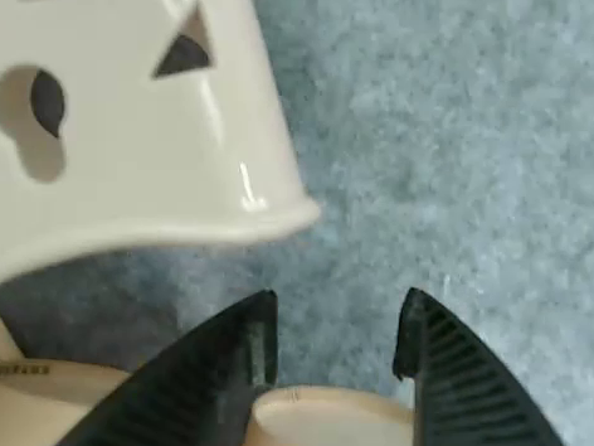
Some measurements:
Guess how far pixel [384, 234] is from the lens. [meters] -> roughly 0.171 m
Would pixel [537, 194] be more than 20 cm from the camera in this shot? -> nope
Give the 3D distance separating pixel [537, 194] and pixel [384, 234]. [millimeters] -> roughly 49 mm
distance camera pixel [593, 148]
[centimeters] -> roughly 17.1 cm
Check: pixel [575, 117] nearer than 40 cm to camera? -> yep
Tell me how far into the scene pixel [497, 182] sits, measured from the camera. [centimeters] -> roughly 17.1 cm
